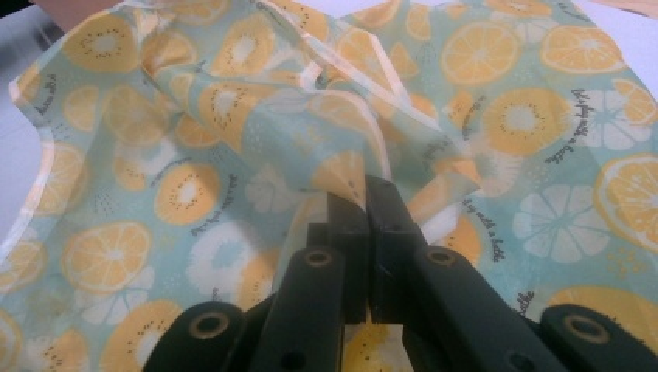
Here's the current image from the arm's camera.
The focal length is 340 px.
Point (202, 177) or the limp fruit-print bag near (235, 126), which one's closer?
The limp fruit-print bag near (235, 126).

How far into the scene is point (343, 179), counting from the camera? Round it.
Roughly 10 cm.

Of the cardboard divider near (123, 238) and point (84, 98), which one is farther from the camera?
Not in frame.

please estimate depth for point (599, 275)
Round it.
Roughly 14 cm.

